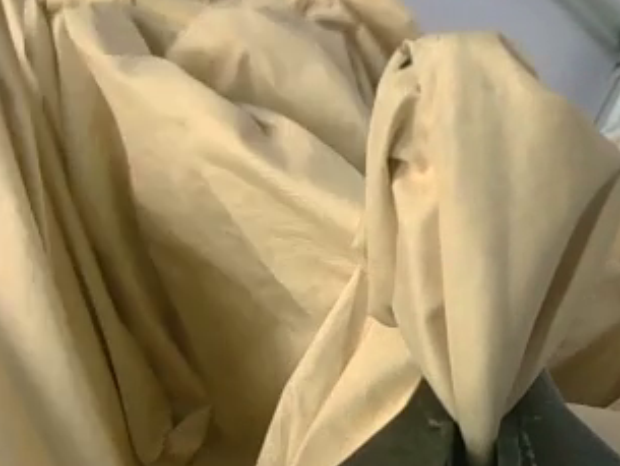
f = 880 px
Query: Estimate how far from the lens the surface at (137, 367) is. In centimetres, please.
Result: 18.5
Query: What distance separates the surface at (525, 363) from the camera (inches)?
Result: 4.1
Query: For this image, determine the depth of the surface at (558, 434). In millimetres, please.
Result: 93
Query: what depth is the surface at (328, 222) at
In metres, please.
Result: 0.159
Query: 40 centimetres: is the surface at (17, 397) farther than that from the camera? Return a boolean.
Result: False
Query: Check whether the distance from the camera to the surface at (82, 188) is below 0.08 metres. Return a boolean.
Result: False
